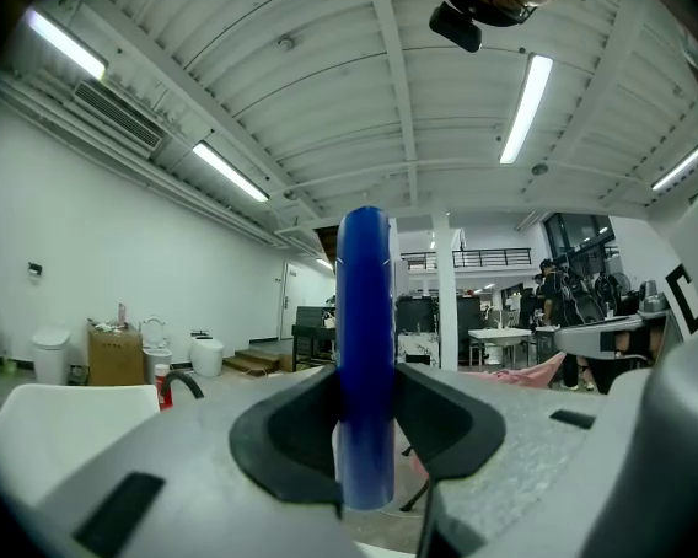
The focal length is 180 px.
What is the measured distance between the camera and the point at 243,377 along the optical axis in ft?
7.920

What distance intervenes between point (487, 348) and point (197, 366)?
435.7 centimetres

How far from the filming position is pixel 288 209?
326.8cm

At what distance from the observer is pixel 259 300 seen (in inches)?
157.16

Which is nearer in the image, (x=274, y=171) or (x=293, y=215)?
(x=274, y=171)

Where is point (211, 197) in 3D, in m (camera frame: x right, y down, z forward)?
(-2.466, -1.441, 2.766)

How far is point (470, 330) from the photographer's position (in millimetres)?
2315

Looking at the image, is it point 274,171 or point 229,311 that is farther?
point 229,311

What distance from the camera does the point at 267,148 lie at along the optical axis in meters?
1.881

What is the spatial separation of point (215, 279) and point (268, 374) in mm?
1890

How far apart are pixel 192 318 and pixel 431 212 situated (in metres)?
4.191

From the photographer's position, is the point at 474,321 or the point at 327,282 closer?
the point at 474,321

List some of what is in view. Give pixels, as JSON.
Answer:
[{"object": "bottle", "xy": [364, 294]}]

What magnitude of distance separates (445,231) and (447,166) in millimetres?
924

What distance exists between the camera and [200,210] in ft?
8.282

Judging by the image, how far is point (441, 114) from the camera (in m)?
1.323

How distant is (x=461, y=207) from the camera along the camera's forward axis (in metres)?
2.469

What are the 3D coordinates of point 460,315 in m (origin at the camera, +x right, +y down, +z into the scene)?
(1.588, 0.530, 2.378)
